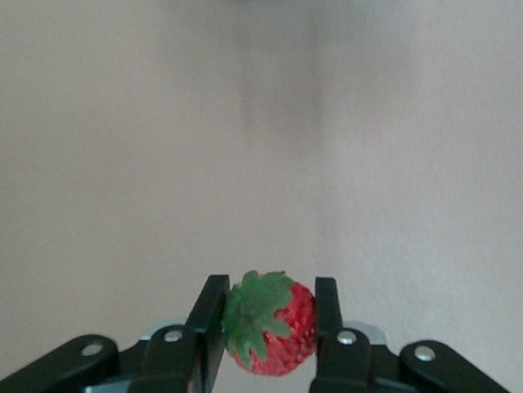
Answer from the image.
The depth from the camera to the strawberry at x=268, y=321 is 130 mm.
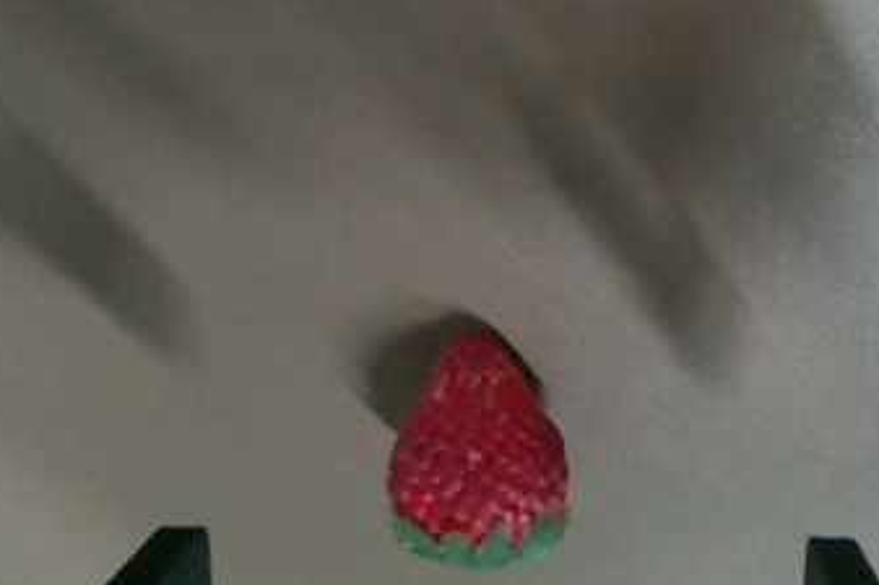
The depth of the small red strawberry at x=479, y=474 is 160 mm.
